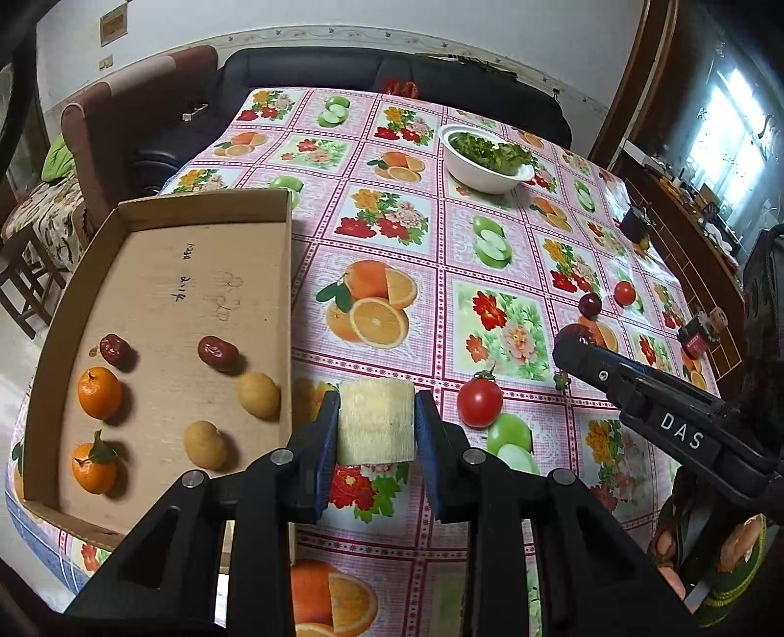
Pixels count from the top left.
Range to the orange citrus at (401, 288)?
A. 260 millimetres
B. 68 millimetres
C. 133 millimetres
A
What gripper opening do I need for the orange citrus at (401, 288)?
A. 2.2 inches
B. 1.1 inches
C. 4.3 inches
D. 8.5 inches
B
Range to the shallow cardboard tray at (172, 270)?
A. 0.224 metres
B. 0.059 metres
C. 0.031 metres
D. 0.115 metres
A
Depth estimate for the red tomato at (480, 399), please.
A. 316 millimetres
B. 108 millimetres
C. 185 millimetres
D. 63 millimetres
C
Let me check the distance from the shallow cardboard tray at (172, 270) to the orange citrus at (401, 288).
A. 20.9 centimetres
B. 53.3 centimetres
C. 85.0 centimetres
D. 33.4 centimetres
A
